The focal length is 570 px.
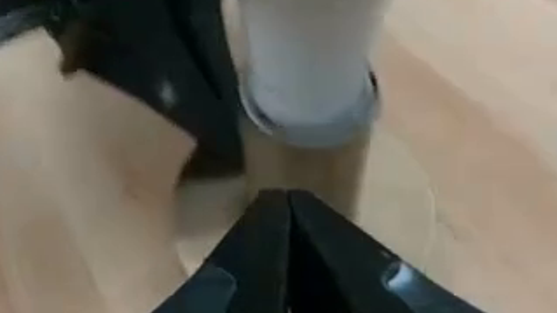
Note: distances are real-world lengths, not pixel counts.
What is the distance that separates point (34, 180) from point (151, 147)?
0.051 m

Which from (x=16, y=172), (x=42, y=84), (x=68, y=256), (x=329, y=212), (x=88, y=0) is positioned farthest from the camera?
(x=42, y=84)

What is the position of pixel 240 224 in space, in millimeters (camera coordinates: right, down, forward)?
(-6, 10, 89)

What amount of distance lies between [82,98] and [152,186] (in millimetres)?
64

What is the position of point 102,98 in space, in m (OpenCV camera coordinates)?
(-0.084, -0.027, 0.261)

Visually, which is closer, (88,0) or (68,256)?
(88,0)

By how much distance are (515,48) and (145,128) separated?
0.601 ft

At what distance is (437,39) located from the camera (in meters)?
0.286

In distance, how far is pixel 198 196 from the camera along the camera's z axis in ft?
0.752

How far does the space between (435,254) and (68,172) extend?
15.0 centimetres

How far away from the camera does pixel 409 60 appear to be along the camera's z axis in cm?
27.8

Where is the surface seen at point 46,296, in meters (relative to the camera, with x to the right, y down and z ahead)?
(-0.085, 0.051, 0.203)

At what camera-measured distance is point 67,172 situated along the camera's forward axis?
23.5 centimetres

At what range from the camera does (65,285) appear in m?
0.206

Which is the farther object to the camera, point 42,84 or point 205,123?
point 42,84

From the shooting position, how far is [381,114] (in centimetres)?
25.7

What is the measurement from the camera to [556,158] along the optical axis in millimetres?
243

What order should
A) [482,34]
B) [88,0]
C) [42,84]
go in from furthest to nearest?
1. [482,34]
2. [42,84]
3. [88,0]

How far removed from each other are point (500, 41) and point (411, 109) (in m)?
0.068

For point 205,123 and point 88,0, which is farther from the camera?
point 205,123

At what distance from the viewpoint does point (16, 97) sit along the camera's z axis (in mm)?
261

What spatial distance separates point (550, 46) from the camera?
284mm

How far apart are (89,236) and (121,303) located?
0.031 metres
